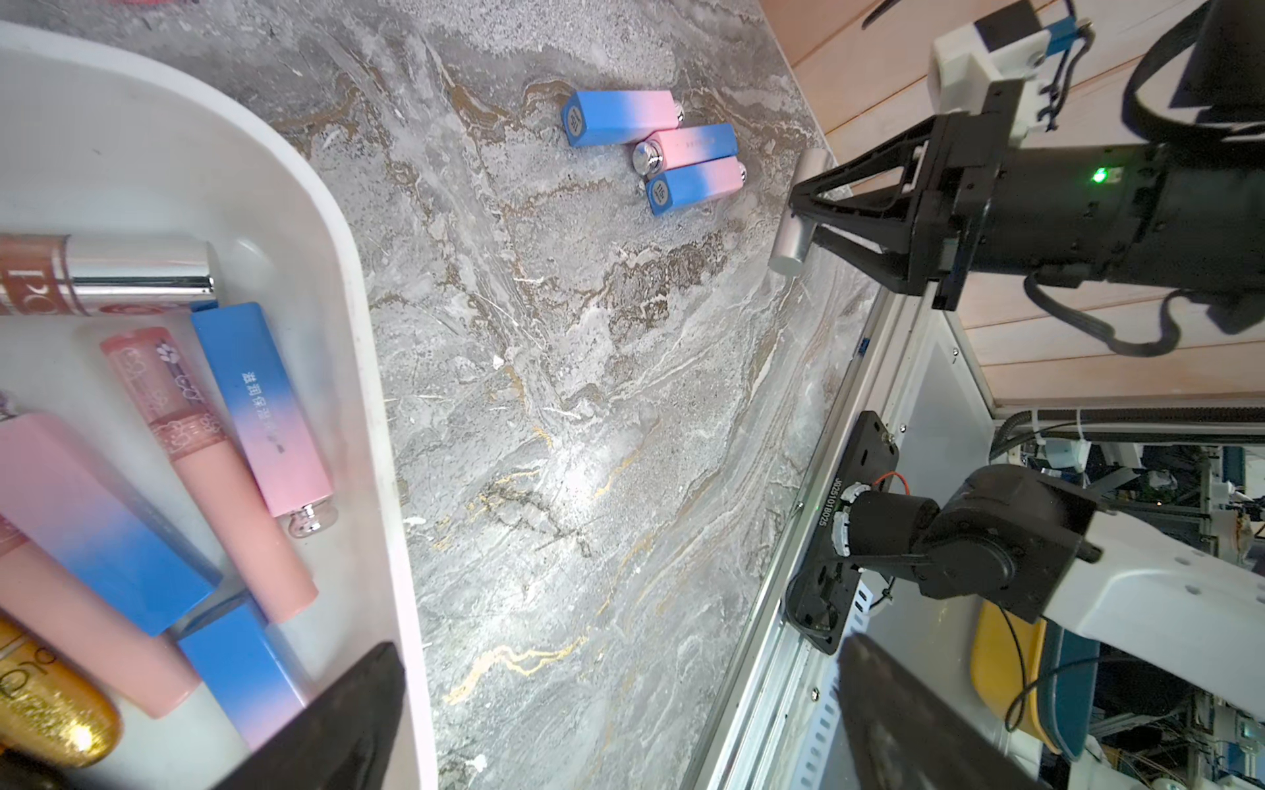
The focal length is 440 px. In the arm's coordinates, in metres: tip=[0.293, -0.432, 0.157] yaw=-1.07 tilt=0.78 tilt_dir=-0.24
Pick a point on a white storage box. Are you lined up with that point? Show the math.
White storage box: pixel (129, 149)
Going straight down, the gripper lands at: (458, 538)
Error right in the image ~ -0.103 m
Error up in the image ~ 0.120 m
Image right, in the arm's axes = (cos(yaw), sin(yaw)) = (cos(-1.07), sin(-1.07)) = (0.480, -0.877)
Image up, in the arm's axes = (-sin(yaw), cos(yaw)) = (0.877, 0.480)
Move = error right * image right + error up * image up = -0.103 * (0.480, -0.877) + 0.120 * (0.877, 0.480) = (0.056, 0.148) m
Target = tip + move = (0.293, -0.432) + (0.056, 0.148) = (0.349, -0.284) m
Length of the move = sqrt(0.056**2 + 0.148**2) = 0.158 m
Lined up (within 0.02 m)? 0.158 >= 0.02, so no
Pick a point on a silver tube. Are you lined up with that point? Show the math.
Silver tube: pixel (792, 239)
Going straight down, the gripper lands at: (458, 538)
Error right in the image ~ 0.200 m
Error up in the image ~ 0.167 m
Image right, in the arm's axes = (cos(yaw), sin(yaw)) = (cos(-1.07), sin(-1.07)) = (0.480, -0.877)
Image up, in the arm's axes = (-sin(yaw), cos(yaw)) = (0.877, 0.480)
Move = error right * image right + error up * image up = 0.200 * (0.480, -0.877) + 0.167 * (0.877, 0.480) = (0.242, -0.095) m
Target = tip + move = (0.293, -0.432) + (0.242, -0.095) = (0.535, -0.527) m
Length of the move = sqrt(0.242**2 + (-0.095)**2) = 0.260 m
Lined up (within 0.02 m)? 0.260 >= 0.02, so no
